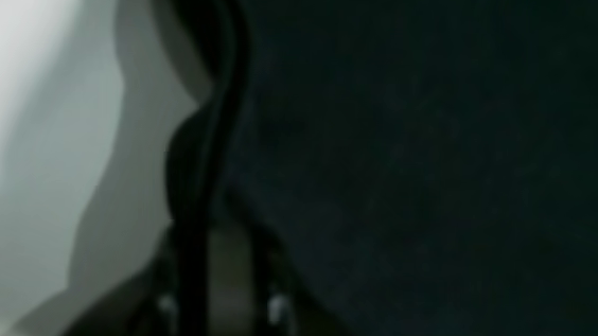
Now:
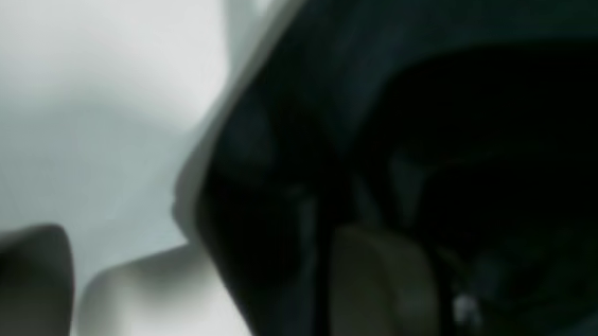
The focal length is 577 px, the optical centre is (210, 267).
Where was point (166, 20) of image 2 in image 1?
out of view
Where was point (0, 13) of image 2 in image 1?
out of view
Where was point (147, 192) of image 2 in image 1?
out of view
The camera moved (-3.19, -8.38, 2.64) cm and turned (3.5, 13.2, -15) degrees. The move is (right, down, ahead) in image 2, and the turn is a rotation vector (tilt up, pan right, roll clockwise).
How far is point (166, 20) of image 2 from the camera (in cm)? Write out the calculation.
Same point in image 1: out of view, so can't triangulate
Estimated depth ≈ 14.2 cm
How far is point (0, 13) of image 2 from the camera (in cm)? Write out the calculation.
Same point in image 1: out of view, so can't triangulate
Estimated depth ≈ 12.6 cm
